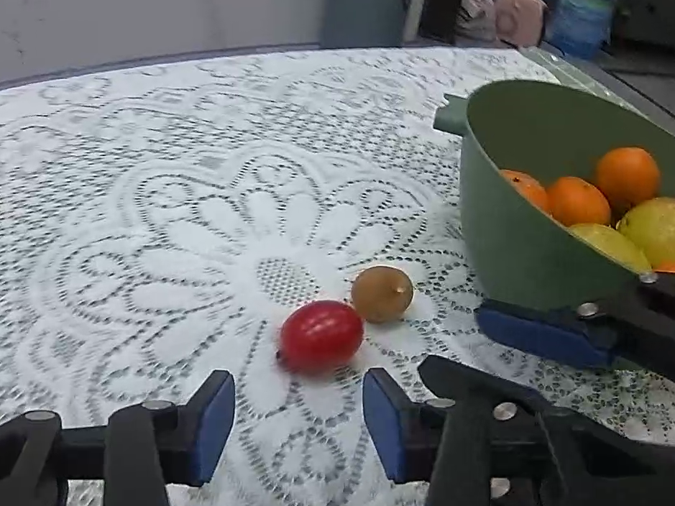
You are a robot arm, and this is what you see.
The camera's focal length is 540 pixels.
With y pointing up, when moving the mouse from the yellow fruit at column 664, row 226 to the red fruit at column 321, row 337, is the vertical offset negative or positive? Negative
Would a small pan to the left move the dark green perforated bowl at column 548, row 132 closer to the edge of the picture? Yes
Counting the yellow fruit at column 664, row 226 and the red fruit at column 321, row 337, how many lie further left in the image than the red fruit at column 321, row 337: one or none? None
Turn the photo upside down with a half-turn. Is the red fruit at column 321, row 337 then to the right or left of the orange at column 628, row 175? Right
